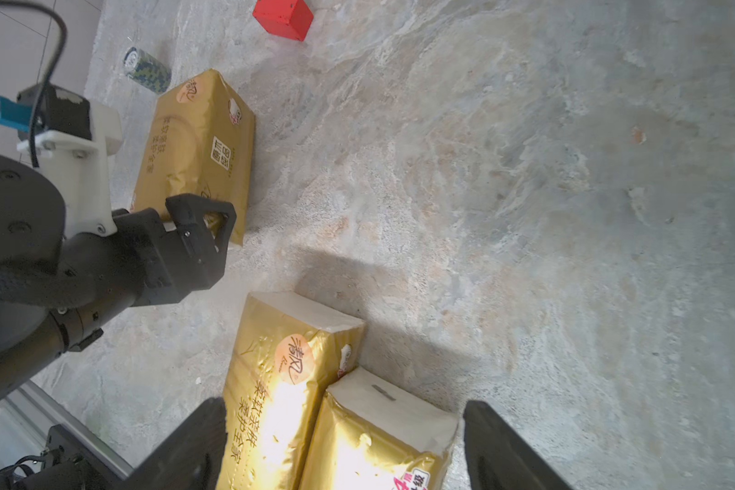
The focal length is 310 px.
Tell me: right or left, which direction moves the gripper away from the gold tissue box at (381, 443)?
Left.
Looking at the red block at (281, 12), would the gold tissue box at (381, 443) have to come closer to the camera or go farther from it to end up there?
Farther.
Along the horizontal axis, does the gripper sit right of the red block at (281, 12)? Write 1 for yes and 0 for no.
1
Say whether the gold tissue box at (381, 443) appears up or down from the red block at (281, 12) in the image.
Down.
